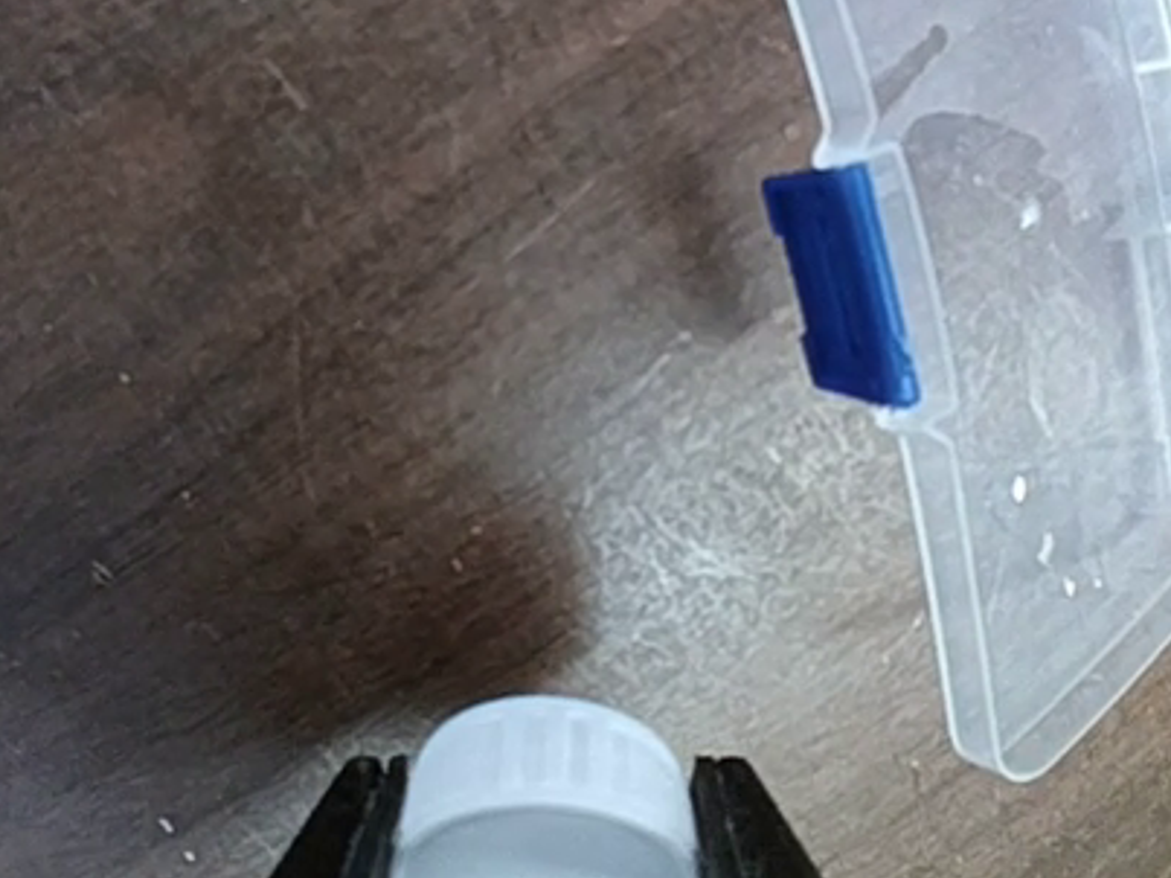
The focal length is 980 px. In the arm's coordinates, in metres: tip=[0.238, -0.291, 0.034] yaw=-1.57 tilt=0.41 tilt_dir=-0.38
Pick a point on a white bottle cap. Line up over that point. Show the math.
White bottle cap: at (544, 841)
Going straight down, the gripper lands at: (545, 809)
Gap right in the picture ≈ -0.003 m
Gap up in the picture ≈ 0.008 m (as if seen from straight overhead; perspective puts the point's pixel below the landing spot)
Picture right, in the arm's axes = (cos(yaw), sin(yaw)) = (cos(-1.57), sin(-1.57)) = (0.001, -1.000)
Picture up, in the arm's axes = (-sin(yaw), cos(yaw)) = (1.000, 0.001)
Move = gap right × picture right + gap up × picture up = -0.003 × (0.001, -1.000) + 0.008 × (1.000, 0.001) = (0.008, 0.003) m
Target = tip + move = (0.238, -0.291) + (0.008, 0.003) = (0.246, -0.288) m
Length of the move = √(0.008² + 0.003²) = 0.009 m
Lined up before moving (within 0.02 m)? 0.009 < 0.02, so yes
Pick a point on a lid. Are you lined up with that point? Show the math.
Lid: at (974, 245)
Going straight down, the gripper lands at: (545, 809)
Gap right in the picture ≈ 0.062 m
Gap up in the picture ≈ 0.059 m
Picture right, in the arm's axes = (cos(yaw), sin(yaw)) = (cos(-1.57), sin(-1.57)) = (0.001, -1.000)
Picture up, in the arm's axes = (-sin(yaw), cos(yaw)) = (1.000, 0.001)
Move = gap right × picture right + gap up × picture up = 0.062 × (0.001, -1.000) + 0.059 × (1.000, 0.001) = (0.059, -0.062) m
Target = tip + move = (0.238, -0.291) + (0.059, -0.062) = (0.297, -0.353) m
Length of the move = √(0.059² + (-0.062)²) = 0.086 m
Lined up (within 0.02 m)? 0.086 ≥ 0.02, so no
